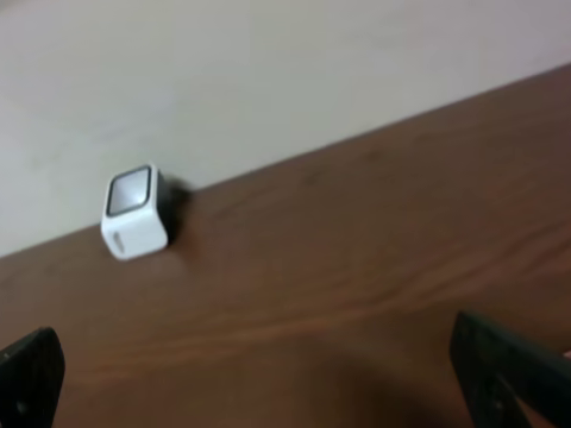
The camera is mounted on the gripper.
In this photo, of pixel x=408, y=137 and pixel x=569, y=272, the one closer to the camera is pixel x=569, y=272.
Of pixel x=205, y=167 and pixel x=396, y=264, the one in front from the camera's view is pixel x=396, y=264.
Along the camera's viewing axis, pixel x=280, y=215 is 19.5 inches out.
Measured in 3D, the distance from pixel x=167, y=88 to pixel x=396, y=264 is 15.7 inches.
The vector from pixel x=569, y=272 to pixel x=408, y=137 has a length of 11.3 inches.
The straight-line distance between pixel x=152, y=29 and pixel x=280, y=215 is 12.0 inches.
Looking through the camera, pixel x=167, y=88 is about 21.4 inches away.
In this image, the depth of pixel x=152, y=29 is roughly 19.8 inches.
